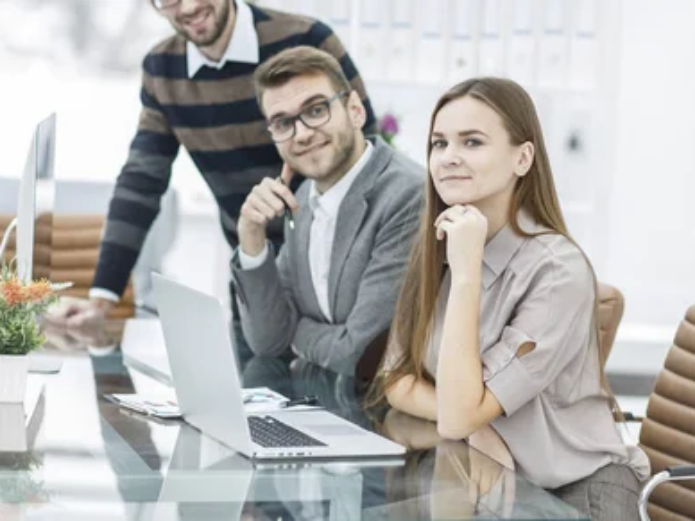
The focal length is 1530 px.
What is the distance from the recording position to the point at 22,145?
22.2 ft

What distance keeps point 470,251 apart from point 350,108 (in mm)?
861

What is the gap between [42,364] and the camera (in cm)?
284

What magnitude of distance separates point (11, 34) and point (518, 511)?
5.30m

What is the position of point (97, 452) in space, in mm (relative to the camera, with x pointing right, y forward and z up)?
(-341, 2100, -261)

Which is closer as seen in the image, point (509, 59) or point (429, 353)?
point (429, 353)

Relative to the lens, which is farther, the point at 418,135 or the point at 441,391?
the point at 418,135

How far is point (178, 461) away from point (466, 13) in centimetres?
441

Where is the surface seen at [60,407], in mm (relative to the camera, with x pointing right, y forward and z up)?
(-450, 2414, -230)

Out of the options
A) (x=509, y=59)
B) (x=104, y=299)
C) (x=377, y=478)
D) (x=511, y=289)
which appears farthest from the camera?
(x=509, y=59)

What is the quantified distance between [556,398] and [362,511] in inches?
22.9

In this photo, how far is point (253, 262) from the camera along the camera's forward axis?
3098 mm

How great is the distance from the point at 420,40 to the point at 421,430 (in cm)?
404

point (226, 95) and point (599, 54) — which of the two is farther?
point (599, 54)

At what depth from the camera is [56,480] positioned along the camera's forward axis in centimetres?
193

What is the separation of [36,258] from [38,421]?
1.49ft

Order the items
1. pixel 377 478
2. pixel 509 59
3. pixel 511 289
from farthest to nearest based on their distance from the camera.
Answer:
1. pixel 509 59
2. pixel 511 289
3. pixel 377 478

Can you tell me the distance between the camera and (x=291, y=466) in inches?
79.8

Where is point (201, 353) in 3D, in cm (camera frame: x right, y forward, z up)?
(-21, 216, -13)

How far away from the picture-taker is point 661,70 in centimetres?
656

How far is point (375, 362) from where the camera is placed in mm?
2910

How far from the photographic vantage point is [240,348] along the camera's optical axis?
328cm

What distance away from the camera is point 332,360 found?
292cm
